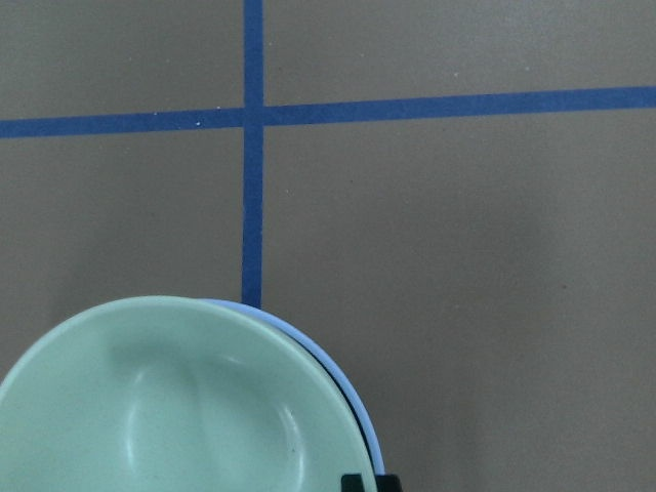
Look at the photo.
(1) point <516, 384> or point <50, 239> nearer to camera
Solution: In the depth comparison of point <516, 384> and point <50, 239>, the closer one is point <516, 384>.
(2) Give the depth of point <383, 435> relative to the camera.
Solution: The camera sees point <383, 435> at a depth of 21.8 cm.
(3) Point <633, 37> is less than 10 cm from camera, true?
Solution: nope
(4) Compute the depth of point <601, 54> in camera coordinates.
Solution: From the lens, point <601, 54> is about 21.7 cm away.
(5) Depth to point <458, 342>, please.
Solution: The scene depth at point <458, 342> is 21.6 cm.
